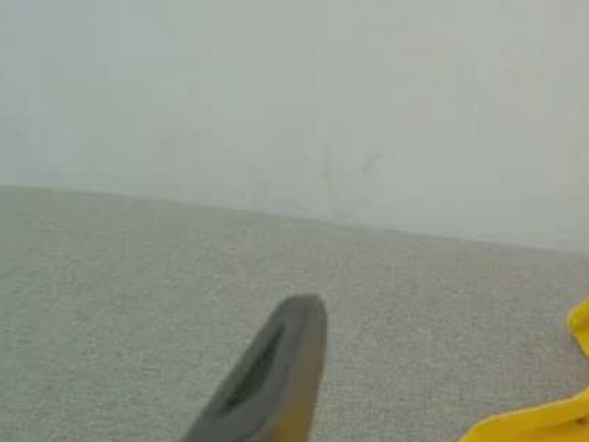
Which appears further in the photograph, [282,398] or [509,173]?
[509,173]

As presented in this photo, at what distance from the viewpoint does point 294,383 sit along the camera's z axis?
0.293 ft

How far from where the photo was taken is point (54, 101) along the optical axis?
0.680 meters

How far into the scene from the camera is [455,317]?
0.372 meters

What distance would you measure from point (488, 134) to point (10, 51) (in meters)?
0.404

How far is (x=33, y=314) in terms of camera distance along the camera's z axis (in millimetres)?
389

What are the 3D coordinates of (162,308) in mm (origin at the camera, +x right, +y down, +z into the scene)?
(-63, 44, 388)

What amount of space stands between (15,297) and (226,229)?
124mm

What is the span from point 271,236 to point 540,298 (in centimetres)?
17.3

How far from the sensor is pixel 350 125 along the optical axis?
0.625 m

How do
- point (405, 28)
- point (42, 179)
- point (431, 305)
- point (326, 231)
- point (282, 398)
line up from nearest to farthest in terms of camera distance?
point (282, 398), point (431, 305), point (326, 231), point (405, 28), point (42, 179)

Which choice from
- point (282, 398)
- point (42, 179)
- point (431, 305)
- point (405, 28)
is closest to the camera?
point (282, 398)

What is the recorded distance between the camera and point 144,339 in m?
0.364

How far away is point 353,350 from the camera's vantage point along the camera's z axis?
13.70 inches

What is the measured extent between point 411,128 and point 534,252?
20.6cm

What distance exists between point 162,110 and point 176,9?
0.291 ft

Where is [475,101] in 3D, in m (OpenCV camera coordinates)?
(0.151, -0.102, 0.589)

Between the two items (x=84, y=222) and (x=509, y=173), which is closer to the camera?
(x=84, y=222)

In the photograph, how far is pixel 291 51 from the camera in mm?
610

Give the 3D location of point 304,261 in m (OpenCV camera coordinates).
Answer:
(0.007, 0.024, 0.434)

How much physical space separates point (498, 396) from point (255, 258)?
0.180 metres

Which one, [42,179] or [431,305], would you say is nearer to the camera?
[431,305]

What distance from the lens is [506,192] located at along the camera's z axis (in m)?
0.617
